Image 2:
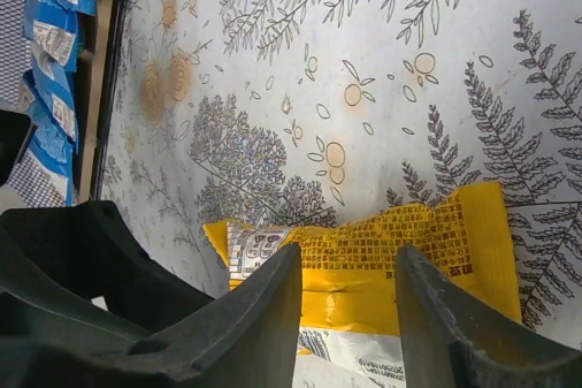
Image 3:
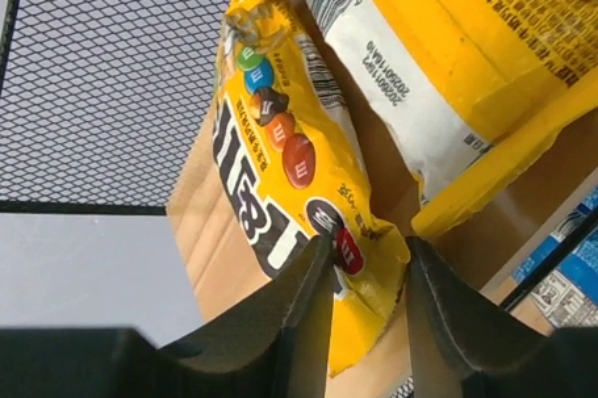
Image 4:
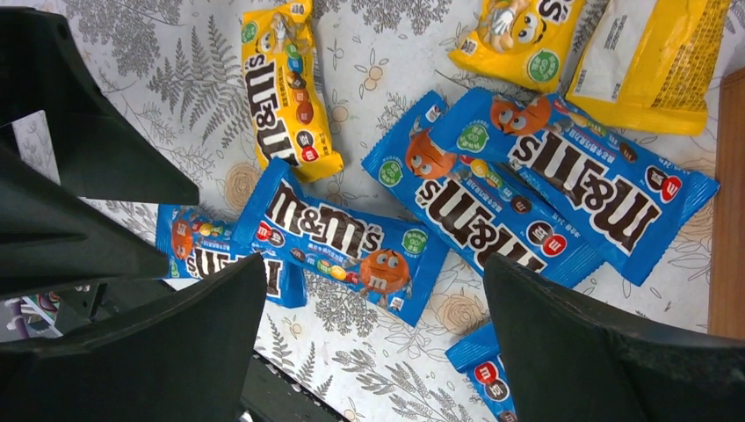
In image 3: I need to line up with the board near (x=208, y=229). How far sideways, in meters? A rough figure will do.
left 0.07
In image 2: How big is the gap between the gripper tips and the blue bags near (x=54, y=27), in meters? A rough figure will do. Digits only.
0.30
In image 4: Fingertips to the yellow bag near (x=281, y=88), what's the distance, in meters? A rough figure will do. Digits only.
0.15
